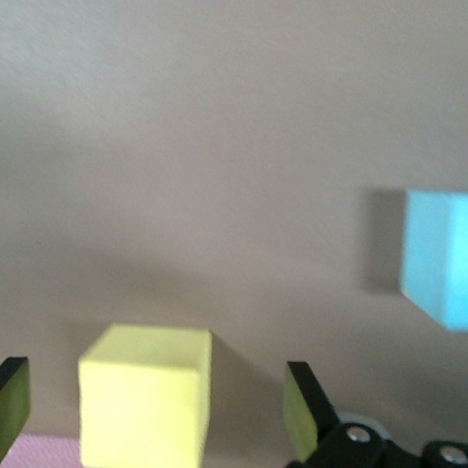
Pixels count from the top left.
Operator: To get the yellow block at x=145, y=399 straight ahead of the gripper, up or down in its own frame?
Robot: In the gripper's own frame, the vertical direction toward the yellow block at x=145, y=399 is down.
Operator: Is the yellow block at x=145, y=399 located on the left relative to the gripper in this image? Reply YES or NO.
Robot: YES
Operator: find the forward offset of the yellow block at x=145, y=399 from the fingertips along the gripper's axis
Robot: Depth-wise, along the approach, the yellow block at x=145, y=399 lies in front of the fingers by 5.4 cm.
